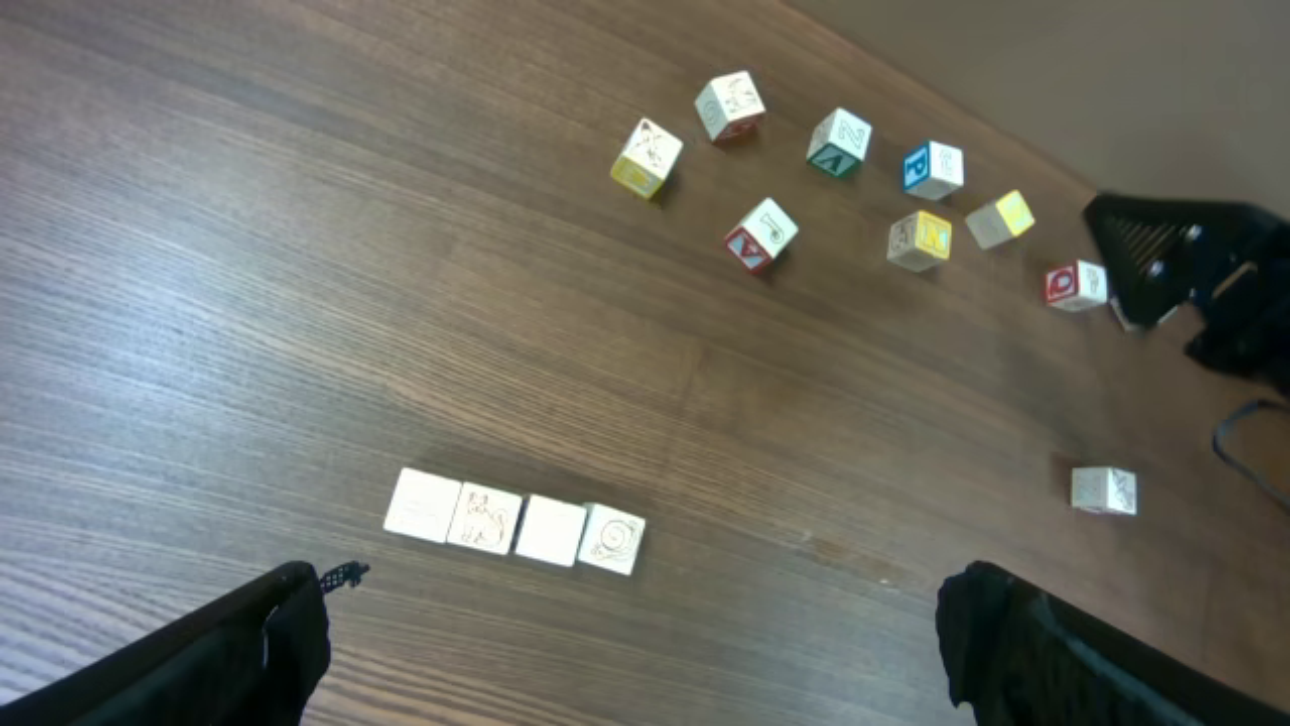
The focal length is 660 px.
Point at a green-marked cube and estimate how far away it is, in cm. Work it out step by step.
Location: (839, 140)
Opposite edges: (814, 130), (863, 155)
Size in pixels = √((863 − 814)² + (155 − 130)²) = 55 px
Real size ≈ 3.8 cm
Depth = focal length × real size ÷ size in pixels = 660 × 3.8 ÷ 55 = 45.6 cm
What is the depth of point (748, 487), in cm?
40.5
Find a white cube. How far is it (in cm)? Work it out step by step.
Location: (615, 527)
Opposite edges: (601, 565), (617, 511)
Size in pixels = √((617 − 601)² + (565 − 511)²) = 56 px
Real size ≈ 2.8 cm
Depth = focal length × real size ÷ size in pixels = 660 × 2.8 ÷ 56 = 33.0 cm
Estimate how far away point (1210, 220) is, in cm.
29.5
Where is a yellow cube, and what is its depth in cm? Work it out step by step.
Location: (920, 232)
Opposite edges: (919, 212), (919, 271)
Size in pixels = 271 − 212 = 59 px
Real size ≈ 4.2 cm
Depth = focal length × real size ÷ size in pixels = 660 × 4.2 ÷ 59 = 47.0 cm
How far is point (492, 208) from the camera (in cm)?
38.2
